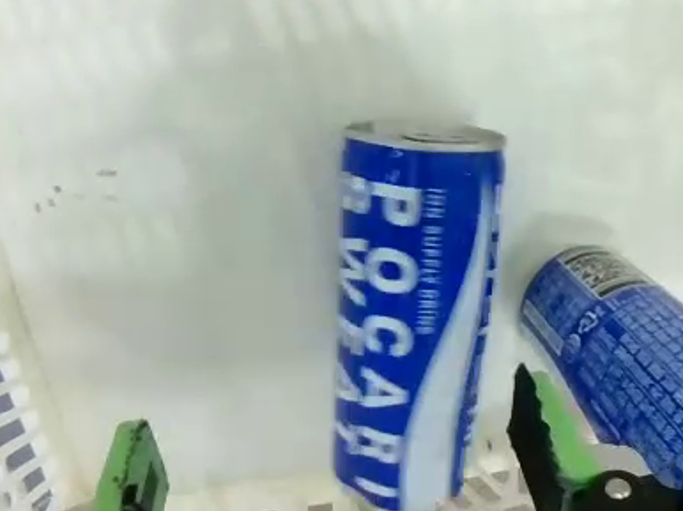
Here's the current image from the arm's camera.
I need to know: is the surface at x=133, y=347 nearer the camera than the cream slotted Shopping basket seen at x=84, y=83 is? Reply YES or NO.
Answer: NO.
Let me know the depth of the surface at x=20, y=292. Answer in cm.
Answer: 23.1 centimetres.
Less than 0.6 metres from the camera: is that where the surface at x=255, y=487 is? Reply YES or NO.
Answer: YES.
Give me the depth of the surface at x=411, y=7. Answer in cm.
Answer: 21.1 centimetres.
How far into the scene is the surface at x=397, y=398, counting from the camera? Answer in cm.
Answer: 19.9 centimetres.
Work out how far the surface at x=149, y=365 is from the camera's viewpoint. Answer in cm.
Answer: 24.6 centimetres.
